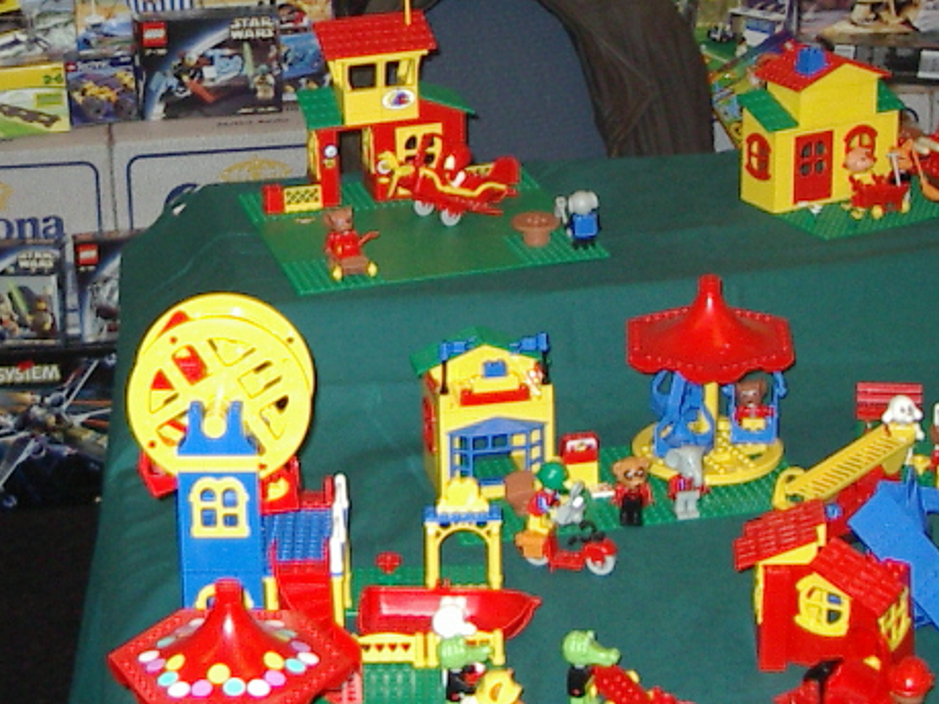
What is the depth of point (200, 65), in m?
3.14
